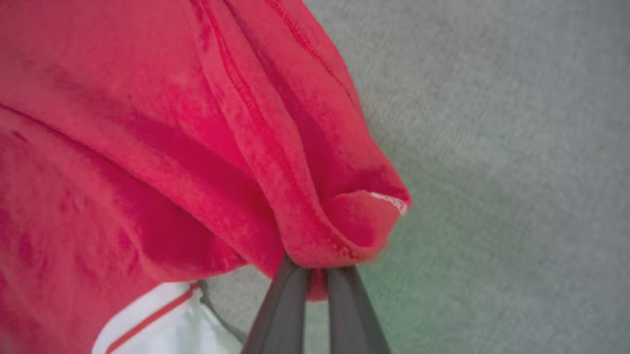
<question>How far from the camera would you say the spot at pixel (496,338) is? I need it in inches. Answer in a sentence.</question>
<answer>Looking through the camera, the spot at pixel (496,338) is about 4.7 in away.</answer>
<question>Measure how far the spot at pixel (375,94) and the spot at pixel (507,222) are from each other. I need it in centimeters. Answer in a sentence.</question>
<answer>The estimated distance from the spot at pixel (507,222) to the spot at pixel (375,94) is 9.5 cm.</answer>
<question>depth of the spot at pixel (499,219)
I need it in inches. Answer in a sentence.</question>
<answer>The spot at pixel (499,219) sits 4.8 in from the camera.</answer>
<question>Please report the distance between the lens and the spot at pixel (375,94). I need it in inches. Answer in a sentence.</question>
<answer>The spot at pixel (375,94) sits 5.1 in from the camera.</answer>
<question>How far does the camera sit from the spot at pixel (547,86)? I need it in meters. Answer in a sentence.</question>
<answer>The camera sees the spot at pixel (547,86) at a depth of 0.122 m.</answer>
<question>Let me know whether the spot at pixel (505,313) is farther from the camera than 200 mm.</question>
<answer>no</answer>
